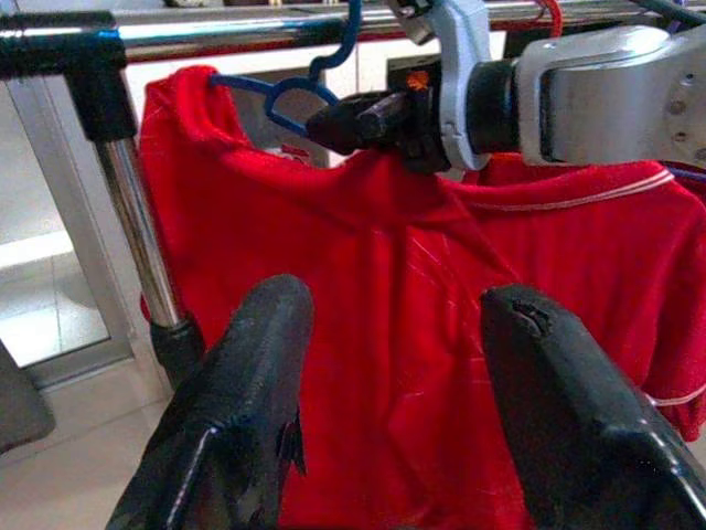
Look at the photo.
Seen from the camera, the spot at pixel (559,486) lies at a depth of 66 mm.
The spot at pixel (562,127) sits 205 mm from the camera.
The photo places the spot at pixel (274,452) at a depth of 69 mm.
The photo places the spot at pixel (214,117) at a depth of 316 mm.
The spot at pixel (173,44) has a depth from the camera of 218 mm.
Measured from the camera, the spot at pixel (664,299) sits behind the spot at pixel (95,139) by 161 mm.
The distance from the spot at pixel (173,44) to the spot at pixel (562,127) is 189 mm.
